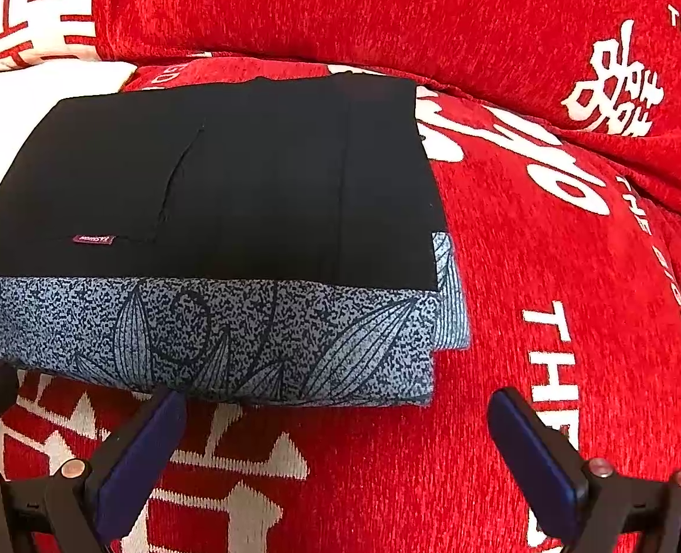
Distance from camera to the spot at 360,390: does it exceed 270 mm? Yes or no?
no

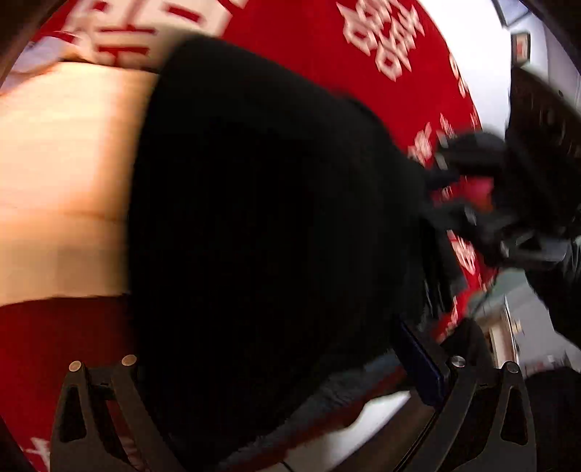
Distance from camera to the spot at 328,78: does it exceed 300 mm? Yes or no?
yes

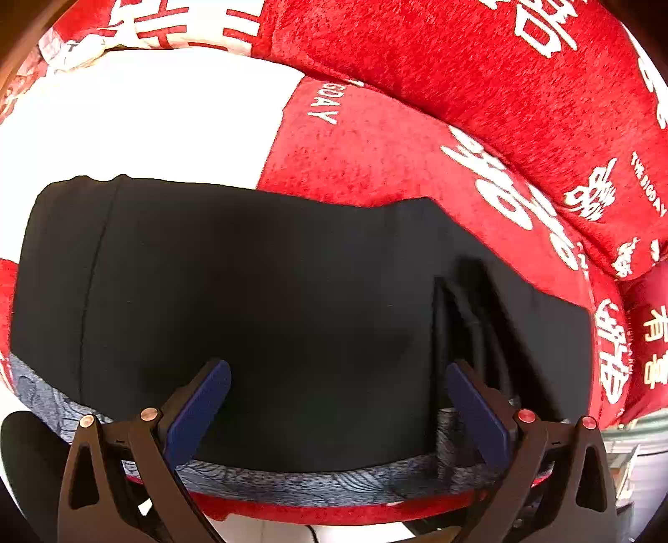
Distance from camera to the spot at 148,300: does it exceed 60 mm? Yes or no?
yes

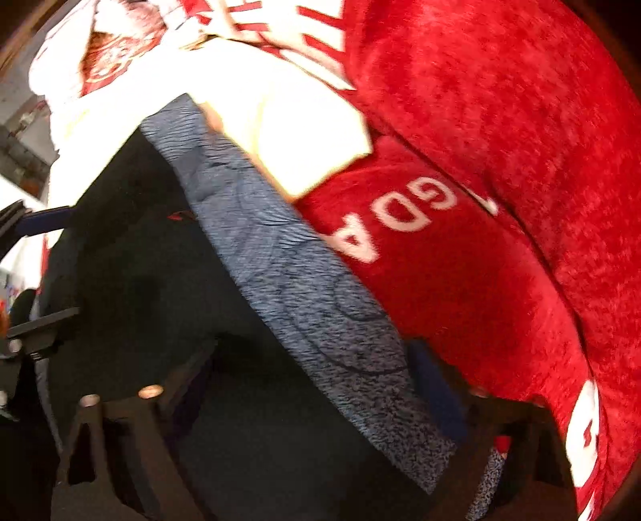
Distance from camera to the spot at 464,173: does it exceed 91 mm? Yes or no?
yes

